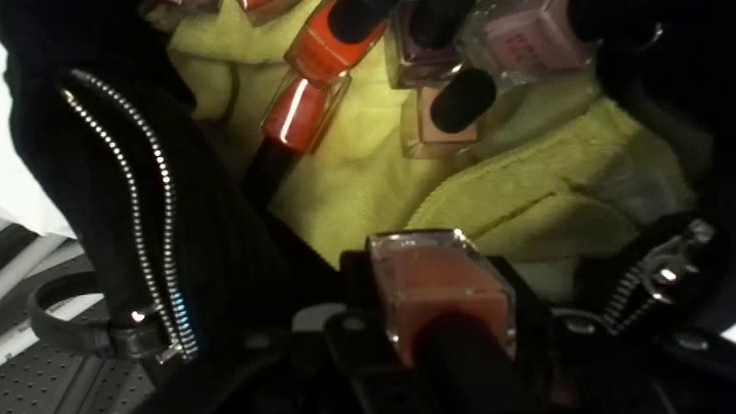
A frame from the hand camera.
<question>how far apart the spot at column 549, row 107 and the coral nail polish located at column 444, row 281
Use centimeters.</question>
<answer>11.3cm</answer>
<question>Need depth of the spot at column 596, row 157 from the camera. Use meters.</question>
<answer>0.227m</answer>
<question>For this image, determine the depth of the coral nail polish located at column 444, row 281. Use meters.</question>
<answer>0.146m</answer>
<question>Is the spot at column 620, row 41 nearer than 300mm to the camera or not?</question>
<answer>Yes</answer>
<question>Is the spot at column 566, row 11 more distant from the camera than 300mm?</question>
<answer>No</answer>
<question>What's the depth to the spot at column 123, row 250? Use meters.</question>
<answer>0.204m</answer>
